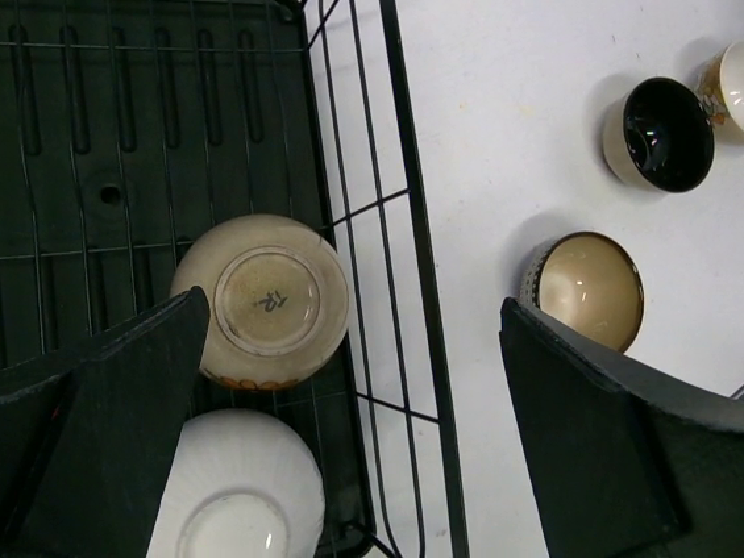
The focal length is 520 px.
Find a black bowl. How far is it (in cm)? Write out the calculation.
Location: (669, 137)
Endpoints: (650, 80), (686, 189)
Apparent size = sqrt((686 - 650)^2 + (189 - 80)^2) = 115 px
Physical size: about 11.2 cm
Distance from the camera = focal length * physical size / apparent size = 520 * 11.2 / 115 = 50.6 cm
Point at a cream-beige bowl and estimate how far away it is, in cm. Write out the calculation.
Location: (271, 278)
Endpoints: (234, 220), (296, 384)
Apparent size = sqrt((296 - 234)^2 + (384 - 220)^2) = 175 px
Physical size: about 10.3 cm
Distance from the camera = focal length * physical size / apparent size = 520 * 10.3 / 175 = 30.6 cm
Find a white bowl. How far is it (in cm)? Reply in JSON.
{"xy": [241, 498], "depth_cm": 26.6}
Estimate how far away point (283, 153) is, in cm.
39.3
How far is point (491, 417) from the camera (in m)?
0.453
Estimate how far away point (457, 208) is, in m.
0.466
